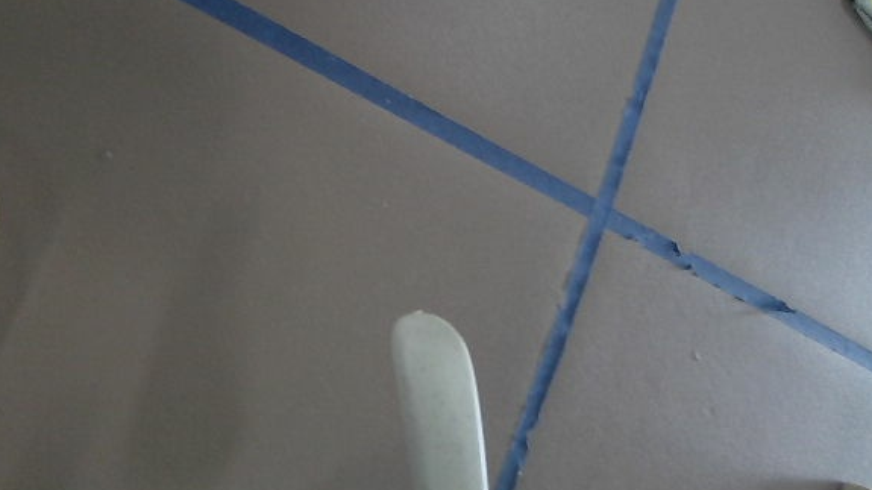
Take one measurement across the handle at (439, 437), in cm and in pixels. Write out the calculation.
Physical span ≈ 1.6 cm
Edges: (407, 442), (482, 431)
Span in the image = √((482 − 407)² + (442 − 431)²) = 76 px
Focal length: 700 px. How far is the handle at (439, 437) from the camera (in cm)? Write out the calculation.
Distance = focal length × physical span / span in the image = 700 × 1.6 / 76 = 14.7 cm
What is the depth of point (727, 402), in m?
0.348
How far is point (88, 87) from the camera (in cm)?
23.9
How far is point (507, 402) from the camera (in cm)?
29.8
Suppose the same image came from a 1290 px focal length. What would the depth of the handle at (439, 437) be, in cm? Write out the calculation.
Distance = focal length × physical span / span in the image = 1290 × 1.6 / 76 = 27.2 cm
